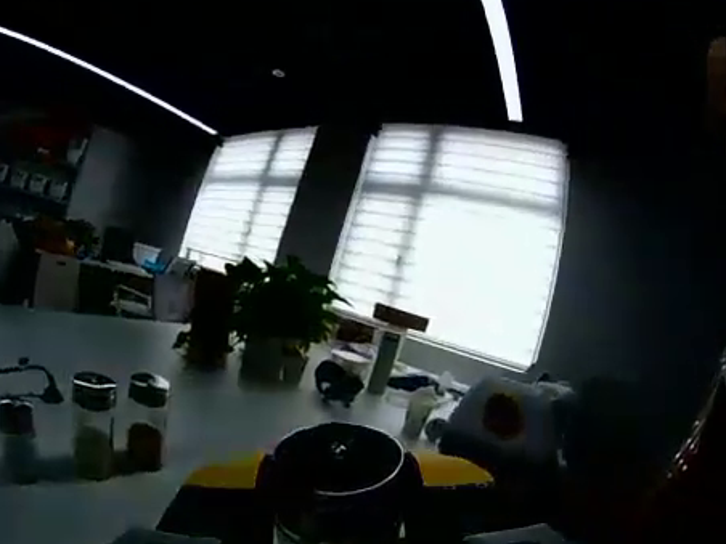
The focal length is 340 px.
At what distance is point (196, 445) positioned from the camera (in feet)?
1.420

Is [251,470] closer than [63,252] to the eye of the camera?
Yes

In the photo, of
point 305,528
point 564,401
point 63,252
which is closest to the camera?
point 305,528

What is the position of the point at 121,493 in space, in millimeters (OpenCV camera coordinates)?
(-276, 247, 248)

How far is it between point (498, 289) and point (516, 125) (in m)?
1.378

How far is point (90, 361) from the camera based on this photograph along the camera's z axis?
547 millimetres

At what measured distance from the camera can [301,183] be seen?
10.562 feet

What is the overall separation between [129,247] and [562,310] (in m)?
3.771

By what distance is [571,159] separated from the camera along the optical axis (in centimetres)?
210.4

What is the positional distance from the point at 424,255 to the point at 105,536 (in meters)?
2.559

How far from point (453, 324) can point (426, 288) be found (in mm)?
352

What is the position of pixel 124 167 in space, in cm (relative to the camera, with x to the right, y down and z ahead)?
(-355.2, -169.8, 402.2)

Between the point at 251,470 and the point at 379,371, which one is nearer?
the point at 251,470

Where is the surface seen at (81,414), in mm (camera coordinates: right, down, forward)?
(-303, 146, 244)

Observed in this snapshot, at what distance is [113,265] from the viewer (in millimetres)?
2411

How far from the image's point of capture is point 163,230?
425.6cm

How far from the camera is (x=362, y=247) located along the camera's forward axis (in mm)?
2845

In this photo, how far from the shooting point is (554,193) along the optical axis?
221.8 centimetres

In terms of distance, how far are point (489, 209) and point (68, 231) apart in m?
3.580

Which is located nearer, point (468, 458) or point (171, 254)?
point (468, 458)

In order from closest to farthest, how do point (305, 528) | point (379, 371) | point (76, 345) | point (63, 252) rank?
point (305, 528) < point (76, 345) < point (379, 371) < point (63, 252)

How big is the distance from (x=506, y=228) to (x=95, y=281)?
3991 millimetres

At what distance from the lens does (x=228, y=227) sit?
3641 millimetres
